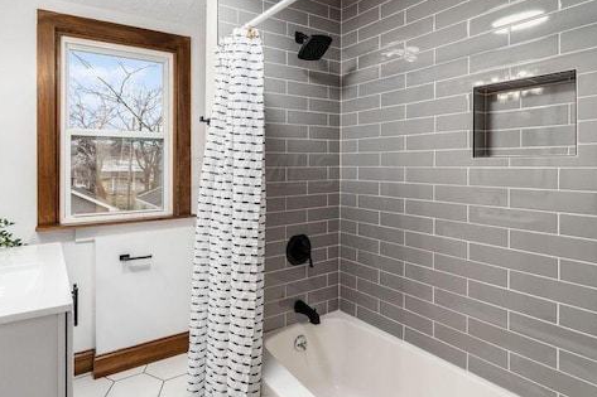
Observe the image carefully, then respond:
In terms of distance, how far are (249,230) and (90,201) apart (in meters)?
1.49

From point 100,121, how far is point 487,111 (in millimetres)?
2322

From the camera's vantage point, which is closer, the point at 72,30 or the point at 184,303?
the point at 72,30

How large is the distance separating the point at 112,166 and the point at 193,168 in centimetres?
58

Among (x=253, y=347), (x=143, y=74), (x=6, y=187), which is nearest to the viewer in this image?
(x=253, y=347)

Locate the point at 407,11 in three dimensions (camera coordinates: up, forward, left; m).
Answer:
(0.98, 1.76, -0.55)

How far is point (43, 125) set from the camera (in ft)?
6.25

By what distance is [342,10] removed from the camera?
6.79 ft

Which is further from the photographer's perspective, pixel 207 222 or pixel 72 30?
pixel 72 30

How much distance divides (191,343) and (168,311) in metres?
0.96

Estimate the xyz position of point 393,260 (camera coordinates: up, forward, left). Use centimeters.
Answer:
(-33, 194, -50)

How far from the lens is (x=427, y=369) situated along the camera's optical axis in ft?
5.89

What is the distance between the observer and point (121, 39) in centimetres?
214

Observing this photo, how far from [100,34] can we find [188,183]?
120cm

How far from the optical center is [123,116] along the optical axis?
88.7 inches

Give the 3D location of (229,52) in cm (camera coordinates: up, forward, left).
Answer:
(65, 140, 31)

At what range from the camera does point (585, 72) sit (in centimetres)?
129

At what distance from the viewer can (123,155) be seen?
7.49 ft

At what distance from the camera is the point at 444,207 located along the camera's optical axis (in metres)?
1.71

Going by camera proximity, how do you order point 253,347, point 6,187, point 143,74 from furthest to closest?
point 143,74 → point 6,187 → point 253,347

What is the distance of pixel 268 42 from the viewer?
175 centimetres

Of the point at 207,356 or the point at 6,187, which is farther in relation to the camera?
the point at 6,187

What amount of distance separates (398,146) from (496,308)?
0.85 meters
